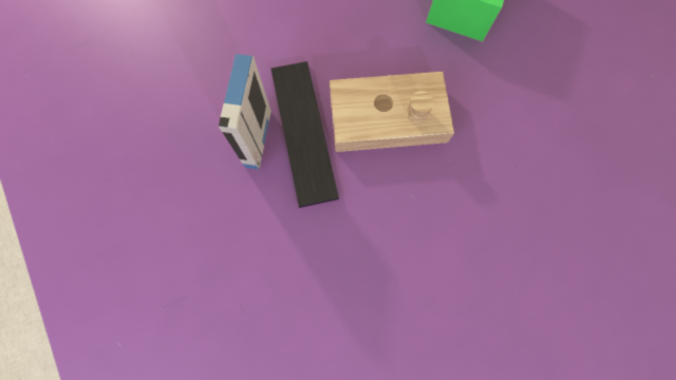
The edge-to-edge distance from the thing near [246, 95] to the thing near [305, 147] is 0.7 centimetres.
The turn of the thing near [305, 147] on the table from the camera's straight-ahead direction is 15°.
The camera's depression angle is 74°.
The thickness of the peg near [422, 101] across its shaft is 1.7 centimetres.
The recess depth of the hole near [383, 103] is 0.6 centimetres.
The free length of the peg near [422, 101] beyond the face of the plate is 1.9 centimetres.
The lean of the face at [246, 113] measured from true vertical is 0°.
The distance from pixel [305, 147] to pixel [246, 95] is 7.5 centimetres.
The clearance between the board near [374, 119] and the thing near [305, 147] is 0.6 centimetres.
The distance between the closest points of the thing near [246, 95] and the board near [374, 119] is 4.8 centimetres.
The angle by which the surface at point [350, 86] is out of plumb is 90°.
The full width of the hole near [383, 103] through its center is 1.5 centimetres.
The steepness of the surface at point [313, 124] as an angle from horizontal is 0°.
